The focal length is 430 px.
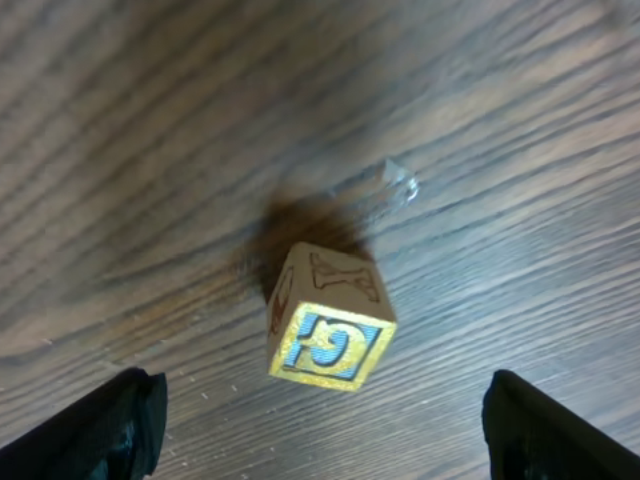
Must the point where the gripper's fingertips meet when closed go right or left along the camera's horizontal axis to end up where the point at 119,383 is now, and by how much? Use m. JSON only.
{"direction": "left", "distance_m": 0.037}

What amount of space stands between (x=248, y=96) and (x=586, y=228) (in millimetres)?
116

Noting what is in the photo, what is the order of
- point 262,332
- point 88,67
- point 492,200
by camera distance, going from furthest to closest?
1. point 262,332
2. point 492,200
3. point 88,67

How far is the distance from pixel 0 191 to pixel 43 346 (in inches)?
2.44

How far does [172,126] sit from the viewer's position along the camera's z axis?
0.386 feet

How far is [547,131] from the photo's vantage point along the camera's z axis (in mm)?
125

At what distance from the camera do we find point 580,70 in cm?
11.7

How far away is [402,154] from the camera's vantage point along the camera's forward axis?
0.413 feet

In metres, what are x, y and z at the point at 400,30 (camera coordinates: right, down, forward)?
(0.020, -0.053, 0.109)

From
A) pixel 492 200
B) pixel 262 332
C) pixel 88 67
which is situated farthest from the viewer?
pixel 262 332

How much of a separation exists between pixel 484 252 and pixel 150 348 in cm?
12.4

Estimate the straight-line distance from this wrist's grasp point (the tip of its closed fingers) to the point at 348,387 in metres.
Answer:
0.04

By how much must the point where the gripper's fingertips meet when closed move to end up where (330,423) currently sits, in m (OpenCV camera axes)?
(0.008, 0.045, 0.091)

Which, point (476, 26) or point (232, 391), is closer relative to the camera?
point (476, 26)

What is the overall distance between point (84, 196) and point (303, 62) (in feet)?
0.25

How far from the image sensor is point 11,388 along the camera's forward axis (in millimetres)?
165

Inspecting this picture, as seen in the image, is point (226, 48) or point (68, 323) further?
point (68, 323)

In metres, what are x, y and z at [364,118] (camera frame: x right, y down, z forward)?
(0.012, -0.034, 0.120)

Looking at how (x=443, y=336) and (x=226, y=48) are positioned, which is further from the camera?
(x=443, y=336)

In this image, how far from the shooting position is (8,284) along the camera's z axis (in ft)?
0.46

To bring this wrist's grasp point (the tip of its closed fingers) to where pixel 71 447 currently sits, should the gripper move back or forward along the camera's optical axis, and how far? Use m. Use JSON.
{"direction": "back", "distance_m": 0.027}

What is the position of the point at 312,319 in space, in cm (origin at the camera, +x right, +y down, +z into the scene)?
(-0.2, 2.1, 11.5)

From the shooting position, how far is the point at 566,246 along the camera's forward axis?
147mm

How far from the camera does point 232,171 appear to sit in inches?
4.94

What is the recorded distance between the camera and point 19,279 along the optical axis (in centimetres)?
14.0

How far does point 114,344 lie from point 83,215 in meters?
0.05

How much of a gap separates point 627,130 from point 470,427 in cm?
13.6
